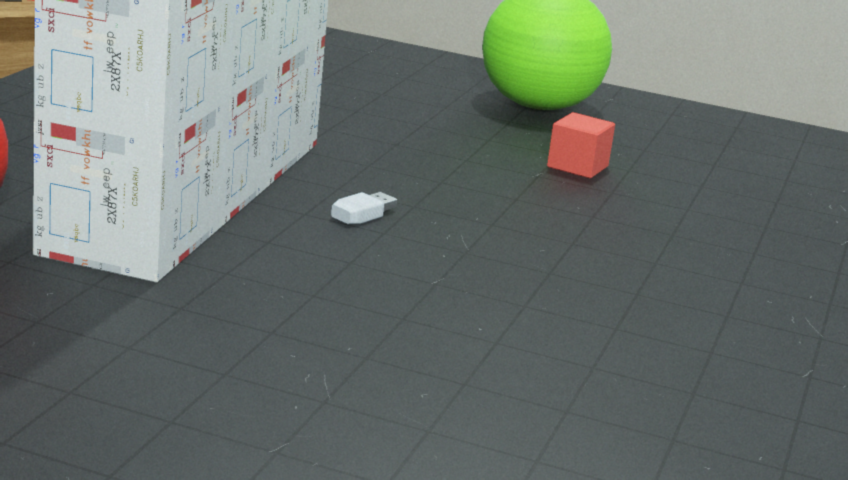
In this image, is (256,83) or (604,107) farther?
(604,107)

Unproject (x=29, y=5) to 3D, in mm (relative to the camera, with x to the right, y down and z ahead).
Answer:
(-574, -341, 2170)

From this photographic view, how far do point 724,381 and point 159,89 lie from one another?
0.860 ft

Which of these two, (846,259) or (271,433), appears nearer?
(271,433)

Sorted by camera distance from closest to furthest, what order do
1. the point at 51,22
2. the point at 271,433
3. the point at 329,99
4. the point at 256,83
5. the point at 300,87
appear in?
the point at 271,433, the point at 51,22, the point at 256,83, the point at 300,87, the point at 329,99

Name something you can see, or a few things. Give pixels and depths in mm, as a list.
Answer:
- cube (581, 145): 826 mm

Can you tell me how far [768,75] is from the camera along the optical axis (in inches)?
124.13

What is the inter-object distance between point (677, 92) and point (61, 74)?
2.704 metres

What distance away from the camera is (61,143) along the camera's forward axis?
634mm

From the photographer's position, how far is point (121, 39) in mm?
609

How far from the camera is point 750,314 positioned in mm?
682

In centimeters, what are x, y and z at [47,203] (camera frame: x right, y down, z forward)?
(-16.3, -1.6, 64.6)

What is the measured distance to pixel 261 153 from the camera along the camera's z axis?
29.30 inches

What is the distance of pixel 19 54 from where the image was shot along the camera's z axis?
237.3 cm

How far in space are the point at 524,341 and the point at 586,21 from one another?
0.328m

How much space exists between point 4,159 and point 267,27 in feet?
0.457

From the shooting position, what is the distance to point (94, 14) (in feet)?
1.996

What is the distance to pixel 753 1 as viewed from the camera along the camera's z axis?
10.202ft
